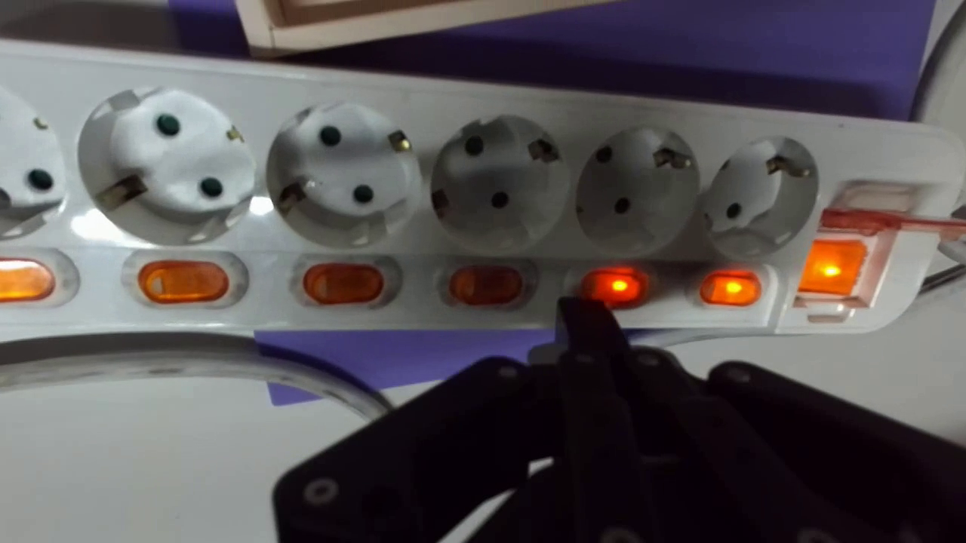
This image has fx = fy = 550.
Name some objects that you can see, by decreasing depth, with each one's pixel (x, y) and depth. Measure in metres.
white cable: [662, 338], 0.218 m
purple paper sheet: [852, 57], 0.205 m
white cable: [36, 363], 0.179 m
white power strip: [155, 191], 0.152 m

